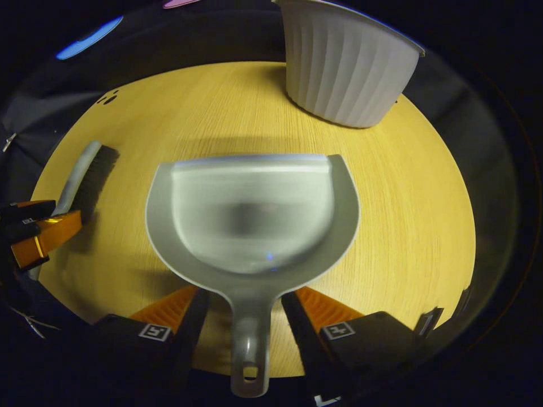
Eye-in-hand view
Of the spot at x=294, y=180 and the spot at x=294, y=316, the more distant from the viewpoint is the spot at x=294, y=180.
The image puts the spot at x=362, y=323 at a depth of 7 cm.
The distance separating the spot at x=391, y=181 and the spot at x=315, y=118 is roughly 15 cm.
